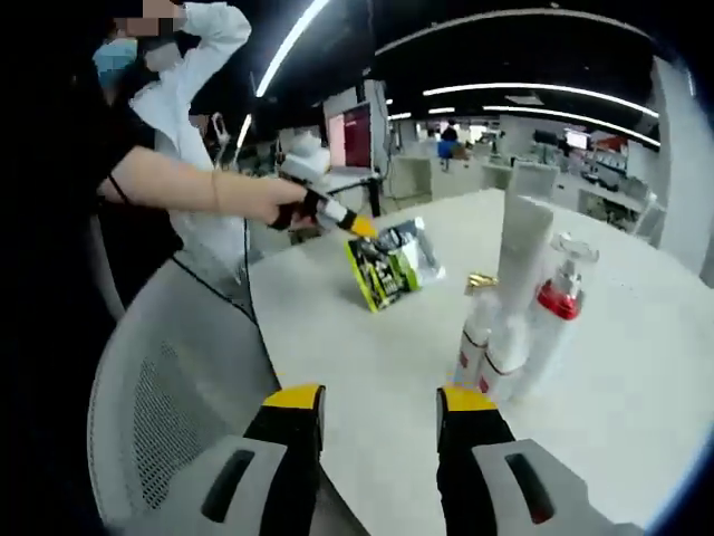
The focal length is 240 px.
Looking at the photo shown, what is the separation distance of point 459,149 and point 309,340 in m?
3.163

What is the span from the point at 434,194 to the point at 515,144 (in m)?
3.262

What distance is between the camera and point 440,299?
1.178 feet

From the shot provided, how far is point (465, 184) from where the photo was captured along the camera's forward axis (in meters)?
2.563

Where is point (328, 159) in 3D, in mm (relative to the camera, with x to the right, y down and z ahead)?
(-67, -190, 336)

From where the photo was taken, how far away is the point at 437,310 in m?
0.339

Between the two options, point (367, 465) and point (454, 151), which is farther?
point (454, 151)

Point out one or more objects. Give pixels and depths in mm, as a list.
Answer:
- red collar (560,302): 130 mm
- tall white tube (524,262): 154 mm

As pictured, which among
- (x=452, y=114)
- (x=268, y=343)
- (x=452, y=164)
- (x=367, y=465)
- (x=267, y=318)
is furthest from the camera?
(x=452, y=114)

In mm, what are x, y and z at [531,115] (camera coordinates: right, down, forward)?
(3651, -3718, 3432)

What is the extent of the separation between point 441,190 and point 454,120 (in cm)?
302.1

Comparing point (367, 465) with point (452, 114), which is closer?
point (367, 465)

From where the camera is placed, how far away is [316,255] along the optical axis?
1.842 feet

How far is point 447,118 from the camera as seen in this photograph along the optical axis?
14.329 ft

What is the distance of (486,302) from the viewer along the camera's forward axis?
159 mm

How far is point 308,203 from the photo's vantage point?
324 mm

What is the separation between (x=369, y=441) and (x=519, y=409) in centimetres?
15.7

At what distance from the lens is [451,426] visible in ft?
0.242
